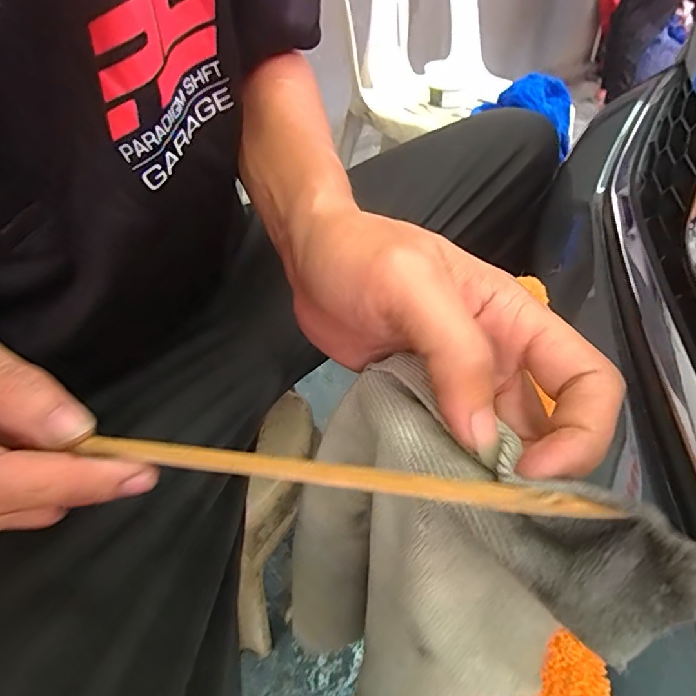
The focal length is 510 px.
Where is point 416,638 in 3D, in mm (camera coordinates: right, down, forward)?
(26, 109, 190)

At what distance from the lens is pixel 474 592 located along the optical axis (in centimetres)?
17.6

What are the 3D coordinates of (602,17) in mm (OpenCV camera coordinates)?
(1144, -1485, 2269)

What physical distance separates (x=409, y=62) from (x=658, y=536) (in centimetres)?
113.5

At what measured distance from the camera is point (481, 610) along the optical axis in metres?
0.177

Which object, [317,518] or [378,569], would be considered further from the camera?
[317,518]

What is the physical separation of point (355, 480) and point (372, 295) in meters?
0.063

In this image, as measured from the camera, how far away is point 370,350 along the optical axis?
234 millimetres

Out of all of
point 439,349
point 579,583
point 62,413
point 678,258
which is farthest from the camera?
point 678,258

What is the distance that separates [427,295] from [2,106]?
8.21 inches

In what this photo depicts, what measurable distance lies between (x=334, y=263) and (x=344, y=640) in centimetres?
35.3

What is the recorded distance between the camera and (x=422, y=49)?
104.5cm

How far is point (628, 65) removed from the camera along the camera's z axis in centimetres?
186.7

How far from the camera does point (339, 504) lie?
0.967ft

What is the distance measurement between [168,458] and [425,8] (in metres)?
1.118

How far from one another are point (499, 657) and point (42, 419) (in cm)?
18.9

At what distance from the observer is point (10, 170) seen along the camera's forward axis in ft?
0.806

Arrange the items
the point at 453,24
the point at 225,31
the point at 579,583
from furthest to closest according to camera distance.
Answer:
the point at 453,24
the point at 225,31
the point at 579,583

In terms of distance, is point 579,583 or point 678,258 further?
point 678,258

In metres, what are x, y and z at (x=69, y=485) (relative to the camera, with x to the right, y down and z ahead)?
(-0.096, 0.047, 0.174)

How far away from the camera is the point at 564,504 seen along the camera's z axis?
0.136 meters

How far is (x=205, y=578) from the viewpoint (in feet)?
0.741

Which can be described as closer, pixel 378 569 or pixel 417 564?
pixel 417 564
